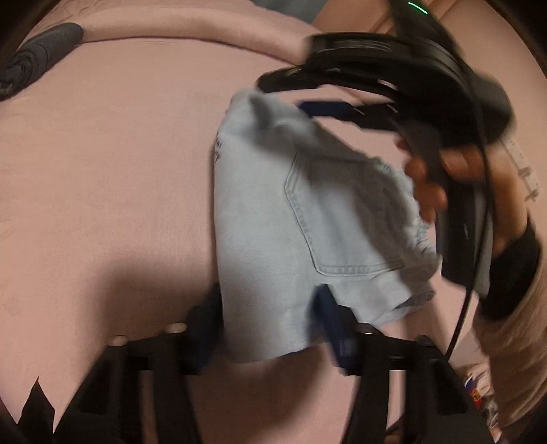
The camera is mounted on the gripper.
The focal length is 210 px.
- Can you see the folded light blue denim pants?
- yes
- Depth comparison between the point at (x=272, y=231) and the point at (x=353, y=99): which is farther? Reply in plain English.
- Measured from the camera, the farther of the point at (x=272, y=231) and the point at (x=353, y=99) is the point at (x=353, y=99).
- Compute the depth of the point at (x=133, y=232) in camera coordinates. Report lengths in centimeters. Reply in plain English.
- The point at (x=133, y=232) is at a depth of 10.4 centimeters.
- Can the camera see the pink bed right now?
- yes
